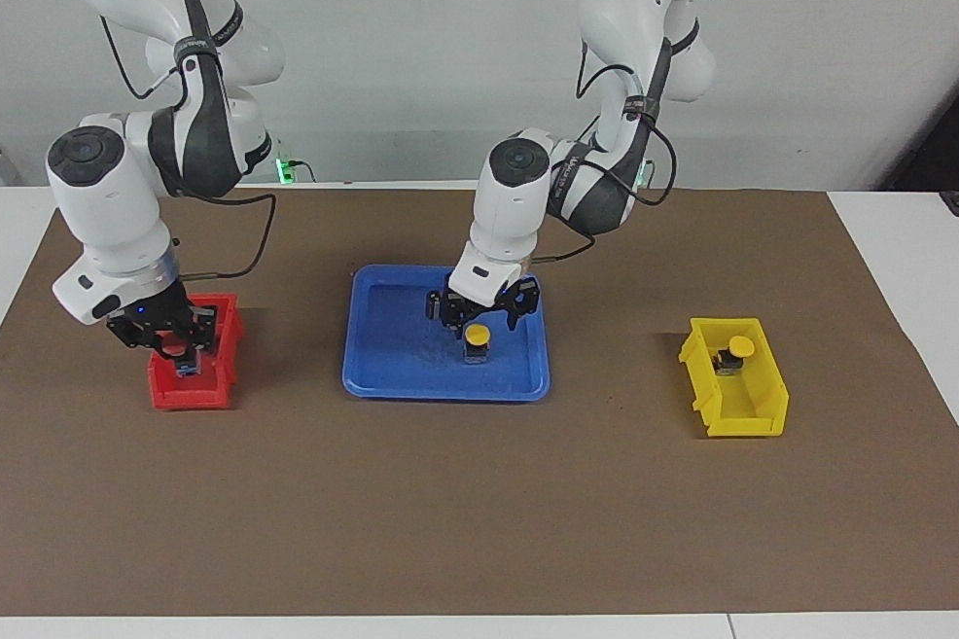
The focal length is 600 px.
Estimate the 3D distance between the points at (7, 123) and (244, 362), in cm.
140.2
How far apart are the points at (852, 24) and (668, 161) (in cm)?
59.5
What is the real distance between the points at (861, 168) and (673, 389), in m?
1.701
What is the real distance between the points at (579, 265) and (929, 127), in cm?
164.3
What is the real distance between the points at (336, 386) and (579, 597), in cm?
47.0
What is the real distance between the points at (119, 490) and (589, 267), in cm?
87.1
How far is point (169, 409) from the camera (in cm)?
93.7
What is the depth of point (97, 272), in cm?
64.5
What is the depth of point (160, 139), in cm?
63.7
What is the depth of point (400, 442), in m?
0.923
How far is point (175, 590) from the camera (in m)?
0.795
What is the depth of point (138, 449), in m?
0.908
